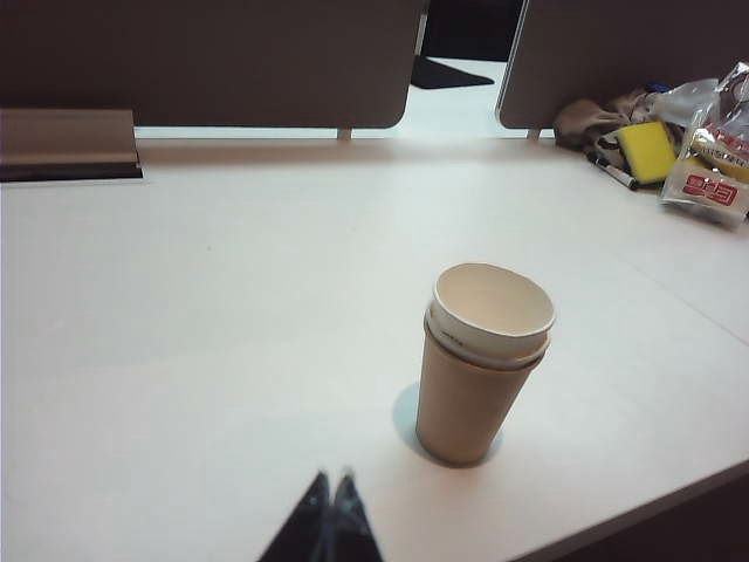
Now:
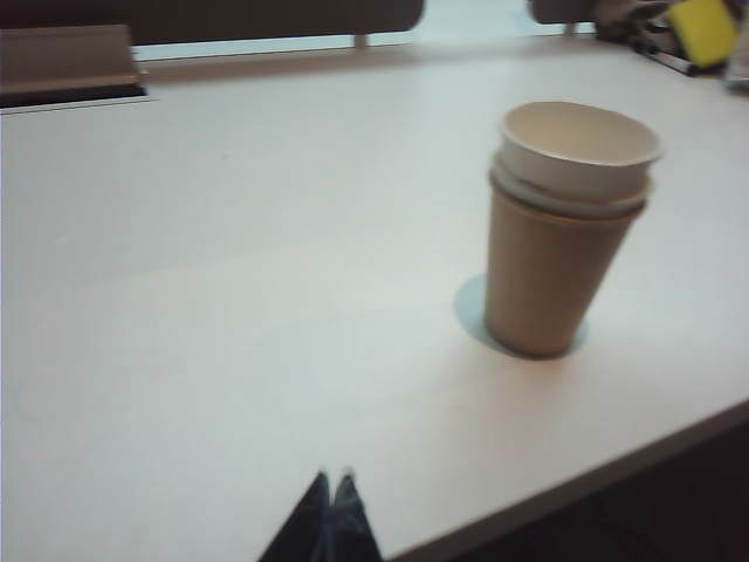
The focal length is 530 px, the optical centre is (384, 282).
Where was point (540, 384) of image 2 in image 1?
[456, 492]
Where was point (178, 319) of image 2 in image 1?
[156, 411]
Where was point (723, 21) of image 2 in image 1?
[666, 144]
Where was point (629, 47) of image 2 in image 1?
[584, 156]
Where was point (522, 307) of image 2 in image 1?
[446, 425]
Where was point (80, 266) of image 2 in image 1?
[73, 353]
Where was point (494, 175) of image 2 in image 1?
[427, 322]
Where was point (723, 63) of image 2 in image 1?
[662, 182]
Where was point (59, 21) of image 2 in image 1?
[69, 101]
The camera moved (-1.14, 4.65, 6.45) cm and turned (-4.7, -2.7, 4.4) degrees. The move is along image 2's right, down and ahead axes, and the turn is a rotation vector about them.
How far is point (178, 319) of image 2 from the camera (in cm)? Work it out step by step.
Match in image 1: (156, 411)
Lens distortion: small
With the camera's turn undone = (156, 411) rotated by (4.7, 2.7, -4.4) degrees = (197, 379)
Shift in y = 379 - 319 = 60 px
Pixels from centre = 379 - 282 = 97 px
Depth = (focal length * move down - pixels from centre * move ahead) / shift = (530 * 4.65 - 97 * 6.45) / 60 = (2464.5 - 625.65) / 60 = 1838.85 / 60 = 30.6 cm
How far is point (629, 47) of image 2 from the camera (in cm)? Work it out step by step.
Match in image 1: (584, 156)
Lens distortion: small
With the camera's turn undone = (584, 156) rotated by (4.7, 2.7, -4.4) degrees = (606, 89)
Shift in y = 89 - 47 = 42 px
Pixels from centre = 89 - 282 = -193 px
Depth = (focal length * move down - pixels from centre * move ahead) / shift = (530 * 4.65 - (-193) * 6.45) / 42 = (2464.5 - (-1244.85)) / 42 = 3709.35 / 42 = 88.3 cm
